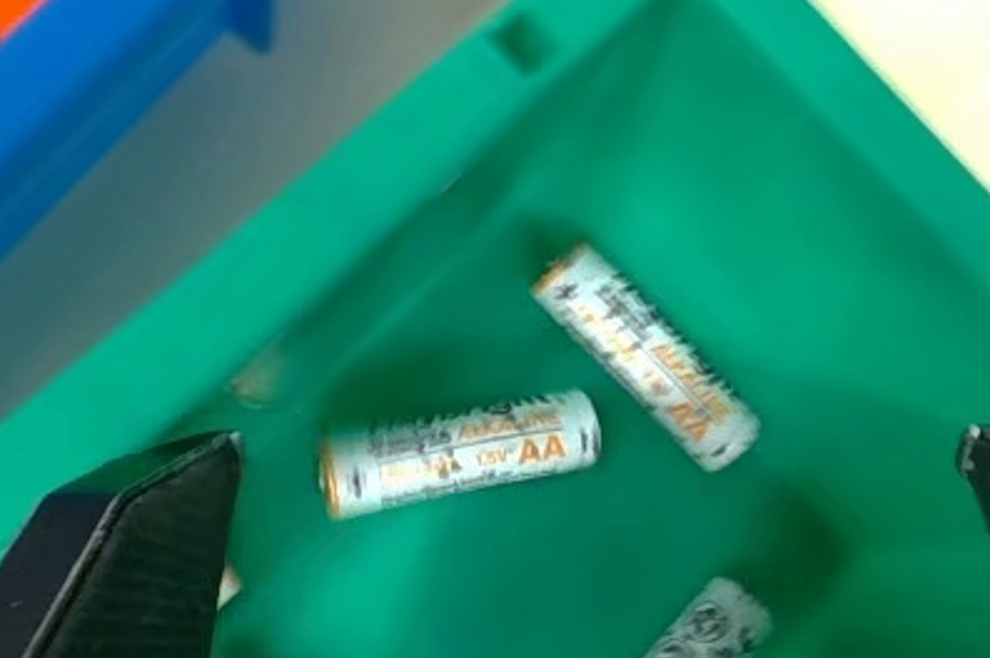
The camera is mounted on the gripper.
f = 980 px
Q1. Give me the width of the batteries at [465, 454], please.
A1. approx. 14 millimeters

